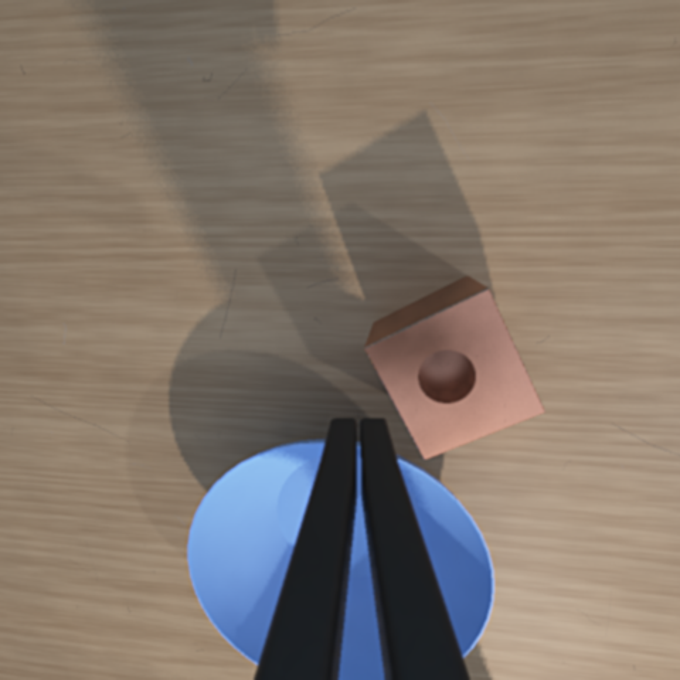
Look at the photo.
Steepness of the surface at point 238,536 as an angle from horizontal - 51°
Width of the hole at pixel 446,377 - 2.5 cm
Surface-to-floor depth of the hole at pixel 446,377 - 1.4 cm
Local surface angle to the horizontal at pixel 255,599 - 55°
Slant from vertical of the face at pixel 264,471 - 39°
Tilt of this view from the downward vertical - 18°
